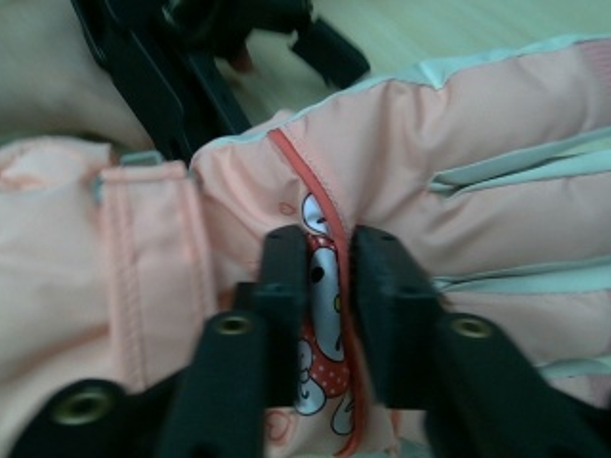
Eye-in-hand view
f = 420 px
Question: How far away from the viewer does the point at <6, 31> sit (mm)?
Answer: Roughly 171mm

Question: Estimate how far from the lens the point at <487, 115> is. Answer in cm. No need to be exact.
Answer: Roughly 10cm

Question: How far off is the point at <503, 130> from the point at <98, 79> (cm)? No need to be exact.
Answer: Roughly 16cm

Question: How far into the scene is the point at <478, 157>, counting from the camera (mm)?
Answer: Roughly 106mm

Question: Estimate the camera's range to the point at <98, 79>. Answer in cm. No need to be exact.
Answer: Roughly 18cm

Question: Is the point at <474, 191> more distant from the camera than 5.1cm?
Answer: Yes

